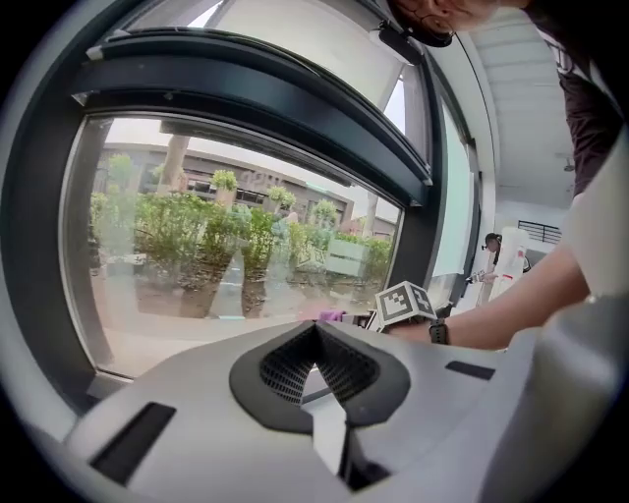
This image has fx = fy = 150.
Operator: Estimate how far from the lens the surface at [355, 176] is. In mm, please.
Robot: 307 mm
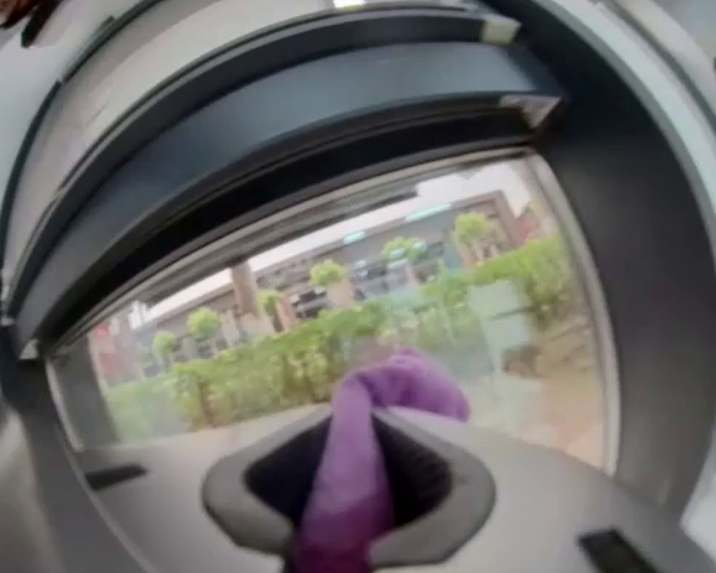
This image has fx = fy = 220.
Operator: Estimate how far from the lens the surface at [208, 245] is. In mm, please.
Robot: 162 mm
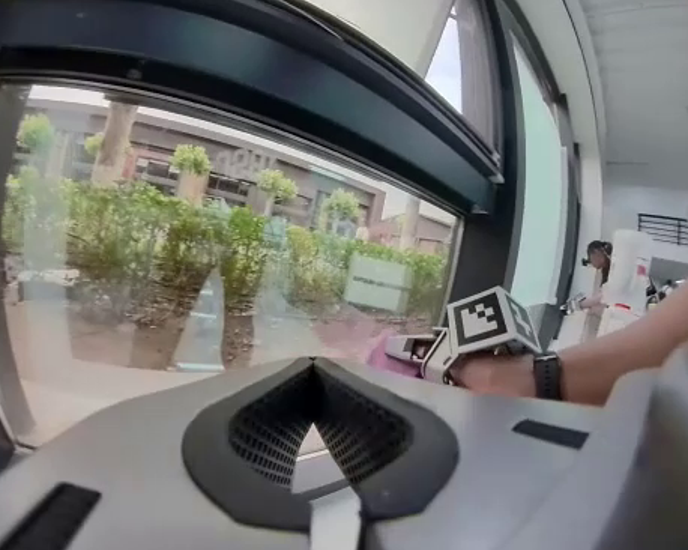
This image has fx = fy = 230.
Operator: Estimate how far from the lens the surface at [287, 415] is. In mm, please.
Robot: 87 mm
